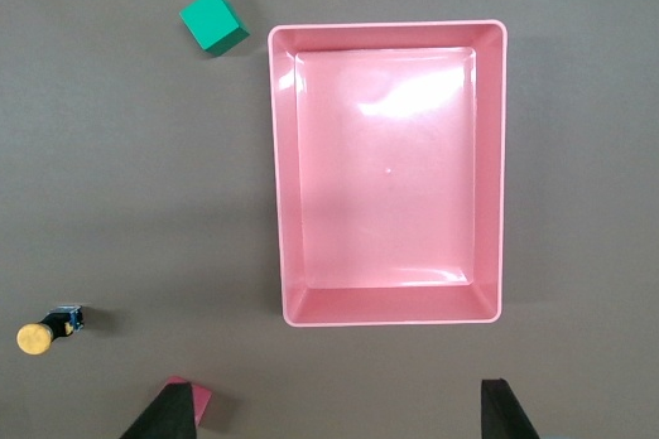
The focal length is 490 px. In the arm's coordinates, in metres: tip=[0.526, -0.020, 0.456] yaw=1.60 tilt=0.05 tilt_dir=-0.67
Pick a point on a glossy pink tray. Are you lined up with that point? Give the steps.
Glossy pink tray: at (279, 183)
Spot straight below the gripper: (370, 200)
Offset right in the image ~ -0.096 m
Offset up in the image ~ 0.032 m
Image right, in the arm's axes = (cos(yaw), sin(yaw)) = (cos(1.60), sin(1.60)) = (-0.029, 1.000)
Image up, in the arm's axes = (-sin(yaw), cos(yaw)) = (-1.000, -0.029)
Move = offset right * image right + offset up * image up = -0.096 * (-0.029, 1.000) + 0.032 * (-1.000, -0.029) = (-0.029, -0.097) m
Target = tip + move = (0.526, -0.020) + (-0.029, -0.097) = (0.497, -0.117) m
Distance to move = sqrt((-0.029)**2 + (-0.097)**2) = 0.101 m
Lined up (within 0.02 m)? 0.101 >= 0.02, so no
